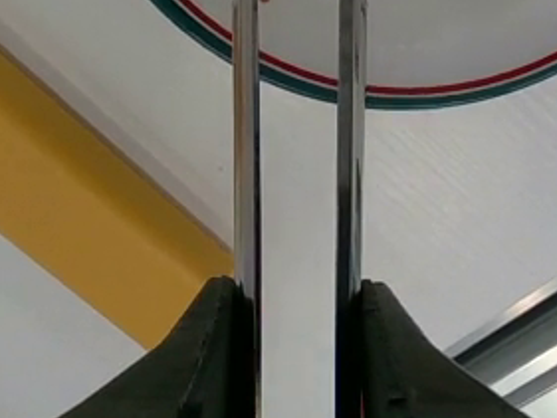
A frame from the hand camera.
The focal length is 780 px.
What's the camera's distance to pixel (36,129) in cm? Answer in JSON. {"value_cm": 28}
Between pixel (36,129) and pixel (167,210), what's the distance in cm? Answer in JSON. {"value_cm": 6}
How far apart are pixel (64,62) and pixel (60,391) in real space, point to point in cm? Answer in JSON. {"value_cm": 17}
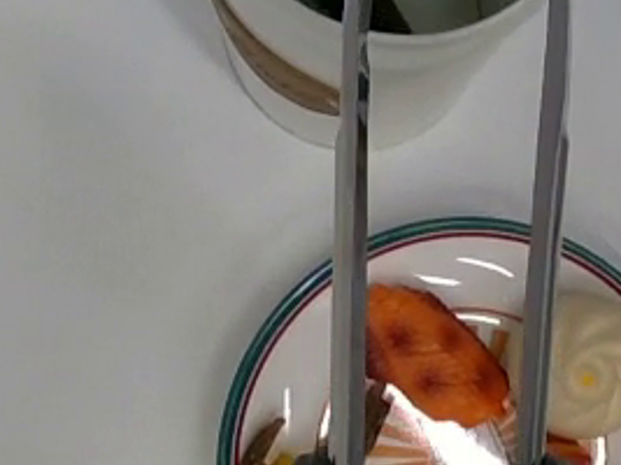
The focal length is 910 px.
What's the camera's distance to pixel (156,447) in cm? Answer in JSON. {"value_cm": 37}
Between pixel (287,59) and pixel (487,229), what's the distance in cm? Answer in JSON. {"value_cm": 13}
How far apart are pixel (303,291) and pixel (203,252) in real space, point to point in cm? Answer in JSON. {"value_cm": 5}
